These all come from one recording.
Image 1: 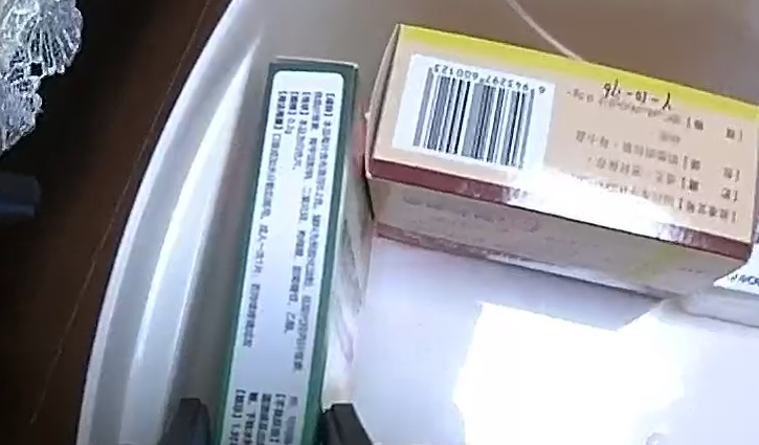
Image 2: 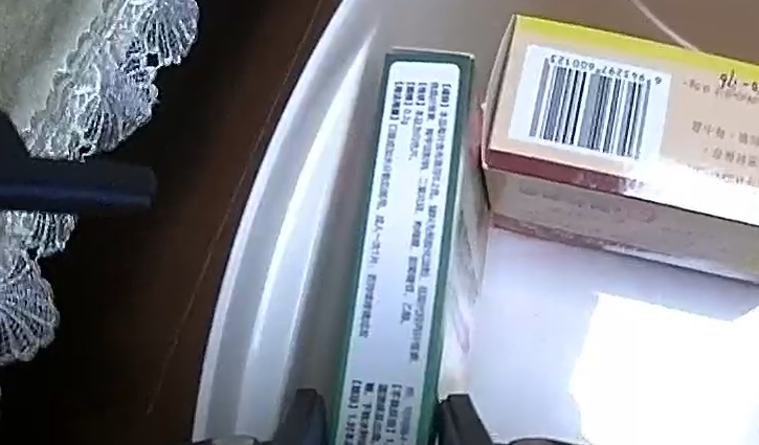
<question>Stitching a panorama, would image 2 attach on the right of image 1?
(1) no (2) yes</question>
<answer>1</answer>
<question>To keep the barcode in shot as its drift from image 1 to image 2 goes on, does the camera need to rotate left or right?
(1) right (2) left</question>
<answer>1</answer>
